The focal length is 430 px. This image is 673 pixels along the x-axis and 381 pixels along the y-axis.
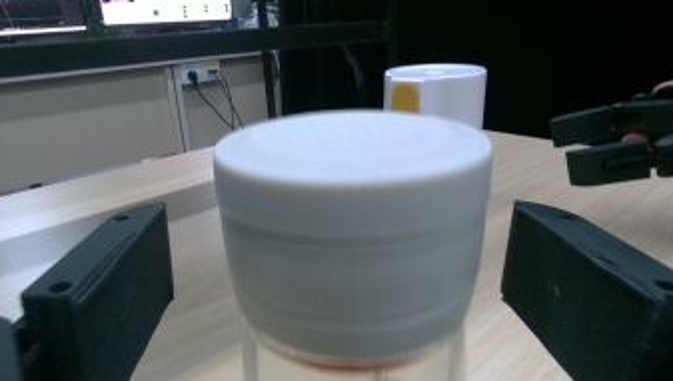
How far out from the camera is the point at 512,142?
496 mm

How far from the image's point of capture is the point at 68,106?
122.2 cm

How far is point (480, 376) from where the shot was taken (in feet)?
0.56

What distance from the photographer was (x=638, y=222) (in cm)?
29.7

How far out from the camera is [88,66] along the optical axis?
18.6 centimetres

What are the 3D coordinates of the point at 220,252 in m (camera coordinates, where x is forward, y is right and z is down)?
(0.270, -0.074, 0.039)

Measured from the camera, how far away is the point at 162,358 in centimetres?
18.1

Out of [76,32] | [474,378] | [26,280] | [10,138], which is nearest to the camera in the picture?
[474,378]

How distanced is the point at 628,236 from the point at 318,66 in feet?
4.09

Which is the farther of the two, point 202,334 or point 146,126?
point 146,126

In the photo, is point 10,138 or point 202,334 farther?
point 10,138

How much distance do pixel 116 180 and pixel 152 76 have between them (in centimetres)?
108.6

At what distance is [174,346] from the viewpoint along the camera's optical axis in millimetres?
188

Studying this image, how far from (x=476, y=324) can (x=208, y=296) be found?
0.436 feet

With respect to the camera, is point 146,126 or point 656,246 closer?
point 656,246

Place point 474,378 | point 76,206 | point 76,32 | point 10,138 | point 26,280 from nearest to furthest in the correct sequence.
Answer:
point 474,378, point 26,280, point 76,206, point 10,138, point 76,32

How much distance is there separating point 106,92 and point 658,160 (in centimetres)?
140.3

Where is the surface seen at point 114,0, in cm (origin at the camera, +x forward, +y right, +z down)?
(156.6, -83.7, -71.7)

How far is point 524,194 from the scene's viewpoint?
1.150ft

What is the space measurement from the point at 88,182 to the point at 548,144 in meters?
0.48

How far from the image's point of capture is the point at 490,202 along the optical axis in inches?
13.24

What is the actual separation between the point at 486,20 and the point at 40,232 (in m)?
1.15

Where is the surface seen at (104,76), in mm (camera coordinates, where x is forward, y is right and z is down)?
(1272, -711, -350)
